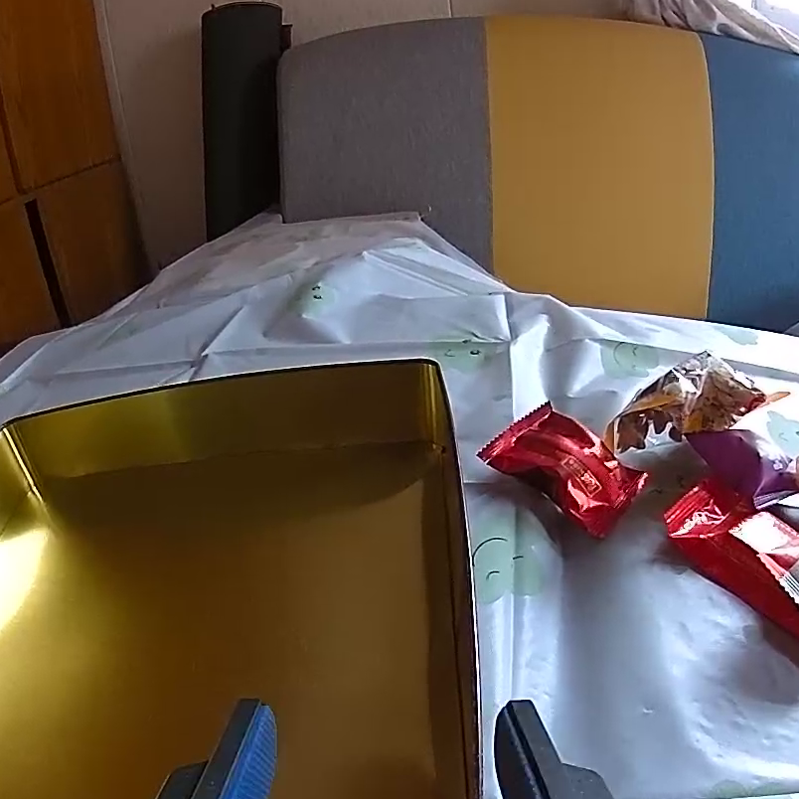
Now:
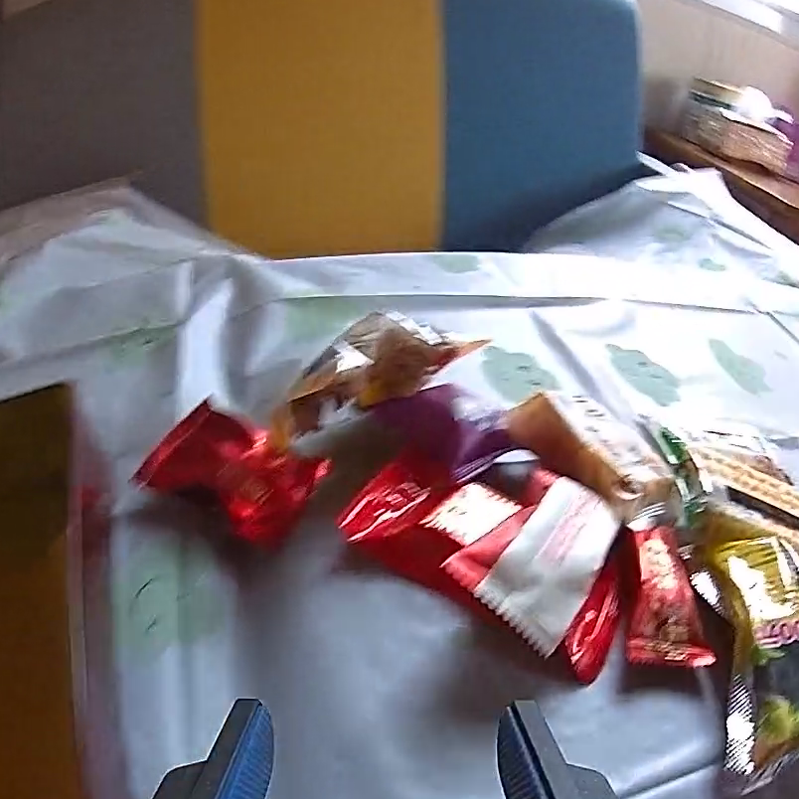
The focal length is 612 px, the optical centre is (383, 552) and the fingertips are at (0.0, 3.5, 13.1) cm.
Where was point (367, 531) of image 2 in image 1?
[687, 530]
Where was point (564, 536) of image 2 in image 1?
out of view
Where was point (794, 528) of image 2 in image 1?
out of view
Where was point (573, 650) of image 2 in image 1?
out of view
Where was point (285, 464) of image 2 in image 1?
[615, 468]
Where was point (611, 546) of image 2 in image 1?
out of view
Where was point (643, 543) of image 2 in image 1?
out of view
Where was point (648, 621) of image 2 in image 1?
out of view
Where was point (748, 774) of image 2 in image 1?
out of view
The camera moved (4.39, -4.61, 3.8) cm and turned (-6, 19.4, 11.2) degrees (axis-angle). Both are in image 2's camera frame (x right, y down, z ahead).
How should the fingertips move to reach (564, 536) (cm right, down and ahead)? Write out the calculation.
Same point in image 1: out of view, so can't triangulate
Estimated depth ≈ 21.4 cm
Right of the camera ≈ 6.5 cm
Down from the camera ≈ -0.6 cm
From the fingertips = (right, down, depth) - fingertips = (6.5, -0.6, 21.4) - (0.0, 3.5, 13.1) = (6.5, -4.1, 8.3) cm
Between the fingers? no
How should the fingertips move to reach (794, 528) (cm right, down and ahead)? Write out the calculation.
Same point in image 1: out of view, so can't triangulate
Estimated depth ≈ 24.4 cm
Right of the camera ≈ 19.6 cm
Down from the camera ≈ -1.1 cm
From the fingertips = (right, down, depth) - fingertips = (19.6, -1.1, 24.4) - (0.0, 3.5, 13.1) = (19.6, -4.6, 11.3) cm
Between the fingers? no
